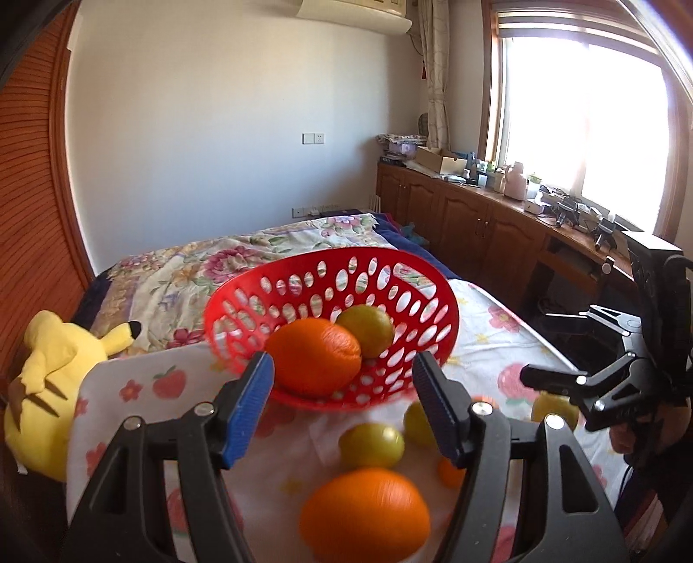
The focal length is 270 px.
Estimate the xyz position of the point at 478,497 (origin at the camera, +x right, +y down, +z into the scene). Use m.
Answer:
(0.031, 0.049, 0.041)

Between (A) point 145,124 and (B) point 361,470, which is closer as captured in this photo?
(B) point 361,470

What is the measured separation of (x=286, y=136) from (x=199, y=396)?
1937mm

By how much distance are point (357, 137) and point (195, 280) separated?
1.72m

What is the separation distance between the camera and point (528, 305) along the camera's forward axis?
4.214ft

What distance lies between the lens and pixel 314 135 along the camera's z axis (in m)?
1.79

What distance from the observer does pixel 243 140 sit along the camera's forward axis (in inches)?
62.97

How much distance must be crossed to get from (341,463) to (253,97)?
2.04 metres

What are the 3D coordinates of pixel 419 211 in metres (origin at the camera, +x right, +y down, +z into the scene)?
(0.550, -0.557, 1.844)

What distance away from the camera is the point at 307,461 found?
20.4 cm

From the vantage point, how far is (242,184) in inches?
70.08

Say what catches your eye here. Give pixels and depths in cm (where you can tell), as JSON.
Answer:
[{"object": "big orange", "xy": [365, 516], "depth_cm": 10.9}, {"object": "cluttered wooden cabinet", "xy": [477, 217], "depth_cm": 138.3}, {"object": "red perforated basket", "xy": [243, 303], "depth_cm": 28.4}, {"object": "yellow plush toy", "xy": [48, 390]}, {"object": "flowered bedspread", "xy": [260, 256], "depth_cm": 108.6}, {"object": "yellow-green fruit", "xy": [367, 330], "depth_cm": 28.3}]

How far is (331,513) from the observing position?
0.12 metres

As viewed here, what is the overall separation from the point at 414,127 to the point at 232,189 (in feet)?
5.47

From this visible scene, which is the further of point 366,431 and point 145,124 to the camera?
point 145,124

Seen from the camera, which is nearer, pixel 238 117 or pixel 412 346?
pixel 412 346

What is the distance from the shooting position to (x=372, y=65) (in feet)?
5.22

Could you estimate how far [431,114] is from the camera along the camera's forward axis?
169.0cm
